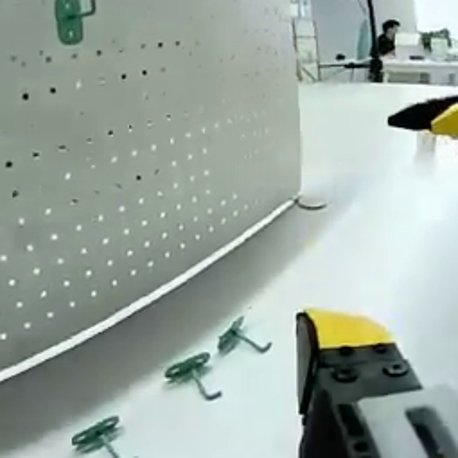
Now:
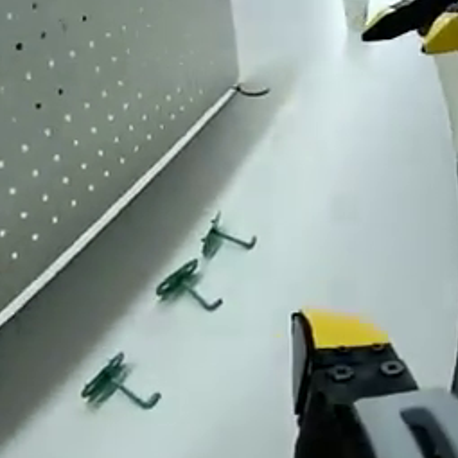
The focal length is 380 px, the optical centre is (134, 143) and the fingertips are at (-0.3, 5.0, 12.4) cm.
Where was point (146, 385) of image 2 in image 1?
[130, 449]
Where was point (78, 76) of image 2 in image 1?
[138, 173]
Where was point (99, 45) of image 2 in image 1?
[162, 148]
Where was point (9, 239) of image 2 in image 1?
[49, 300]
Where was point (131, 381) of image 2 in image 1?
[118, 443]
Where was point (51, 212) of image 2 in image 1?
[91, 286]
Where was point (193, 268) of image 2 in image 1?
[204, 360]
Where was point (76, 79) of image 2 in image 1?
[135, 176]
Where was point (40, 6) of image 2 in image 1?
[113, 105]
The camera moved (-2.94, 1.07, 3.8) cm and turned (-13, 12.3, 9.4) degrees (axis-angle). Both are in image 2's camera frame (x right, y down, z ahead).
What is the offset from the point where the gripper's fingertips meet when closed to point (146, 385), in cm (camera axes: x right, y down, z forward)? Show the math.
Match in image 1: (130, 449)
Lens distortion: too large to triangulate
Depth ≈ 22.7 cm
Right of the camera ≈ 0.8 cm
Down from the camera ≈ 16.9 cm
From the fingertips = (right, down, depth) - fingertips = (0.8, 16.9, 22.7) - (-0.3, 5.0, 12.4) = (1.1, 11.9, 10.3) cm
Would the fingertips close on that exact spot? no
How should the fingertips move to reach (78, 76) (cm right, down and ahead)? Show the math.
Match in image 1: (138, 173)
Lens distortion: small
Corrected for the turn = (138, 173) rotated by (13, -12.3, -9.4) degrees = (53, 92)
Shift in x = 53 - 78 = -25 px
Pixels from centre = 53 - 134 = -81 px
Depth = (focal length · move right - pixels from centre · move ahead) / shift = (380 · (-2.94) - (-81) · 3.8) / (-25) = (-1117.2 - (-307.8)) / (-25) = -809.4 / (-25) = 32.4 cm
Right of the camera ≈ -4.9 cm
Down from the camera ≈ -5.9 cm
From the fingertips = (right, down, depth) - fingertips = (-4.9, -5.9, 32.4) - (-0.3, 5.0, 12.4) = (-4.6, -10.9, 20.0) cm
Would the fingertips close on that exact spot? no
